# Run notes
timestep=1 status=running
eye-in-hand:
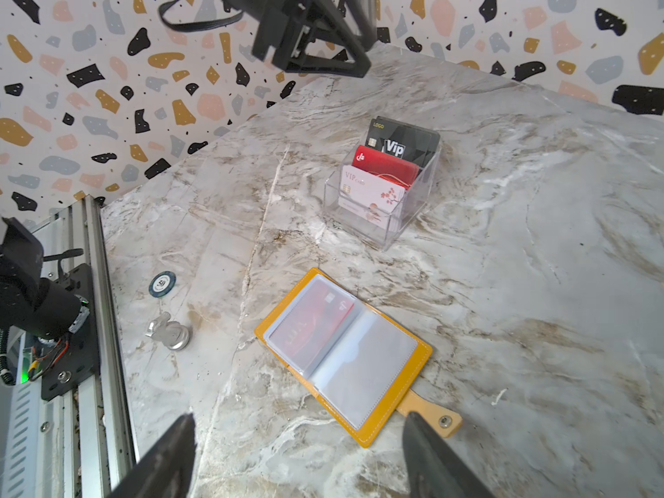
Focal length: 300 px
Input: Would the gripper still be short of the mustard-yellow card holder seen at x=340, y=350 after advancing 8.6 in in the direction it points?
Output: no
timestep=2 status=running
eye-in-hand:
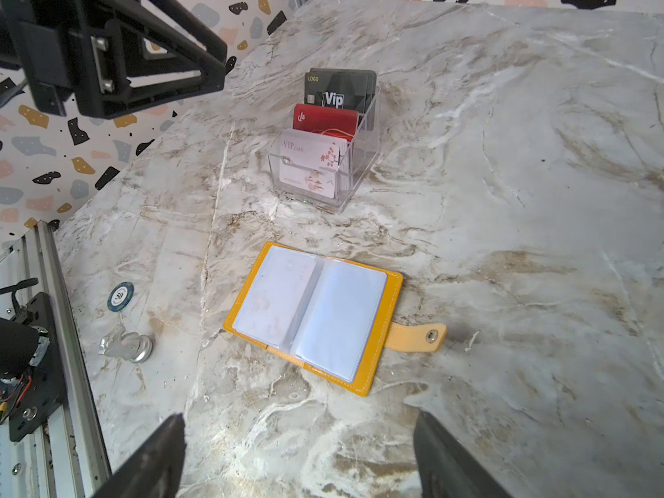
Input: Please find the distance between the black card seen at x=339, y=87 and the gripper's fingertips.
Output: 13.1 in
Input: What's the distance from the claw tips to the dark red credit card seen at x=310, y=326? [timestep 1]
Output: 8.7 in
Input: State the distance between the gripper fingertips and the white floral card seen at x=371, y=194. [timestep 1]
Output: 12.2 in
